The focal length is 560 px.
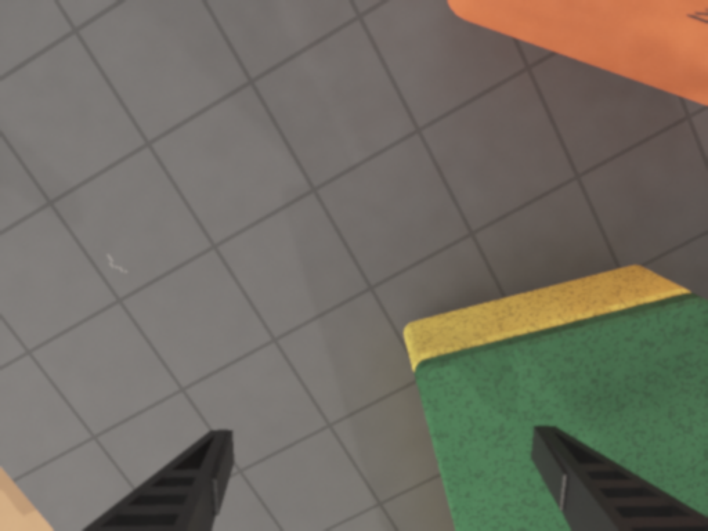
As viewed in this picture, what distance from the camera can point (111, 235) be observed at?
156mm

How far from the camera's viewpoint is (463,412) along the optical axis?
0.444ft

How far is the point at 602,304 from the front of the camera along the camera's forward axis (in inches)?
5.49

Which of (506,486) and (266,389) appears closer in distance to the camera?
(506,486)

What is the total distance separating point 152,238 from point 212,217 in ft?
0.059

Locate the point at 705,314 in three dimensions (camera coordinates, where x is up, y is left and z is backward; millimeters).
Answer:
(-11, -81, -130)

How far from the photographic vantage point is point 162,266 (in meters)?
0.159

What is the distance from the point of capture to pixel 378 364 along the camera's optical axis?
167mm

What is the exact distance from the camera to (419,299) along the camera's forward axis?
162 mm

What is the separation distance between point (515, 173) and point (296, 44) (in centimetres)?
6.7

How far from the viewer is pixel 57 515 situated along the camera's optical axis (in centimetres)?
17.9

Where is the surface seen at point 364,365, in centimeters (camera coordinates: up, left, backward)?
(-3.0, -0.3, -16.7)

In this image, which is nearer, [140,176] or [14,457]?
[140,176]

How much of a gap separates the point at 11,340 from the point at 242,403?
0.069 metres

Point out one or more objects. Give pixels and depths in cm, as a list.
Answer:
- sponge (571, 376): 13.3 cm

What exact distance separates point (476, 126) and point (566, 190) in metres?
0.031

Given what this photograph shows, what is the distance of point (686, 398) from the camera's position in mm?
135

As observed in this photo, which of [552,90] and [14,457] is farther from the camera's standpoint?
[14,457]
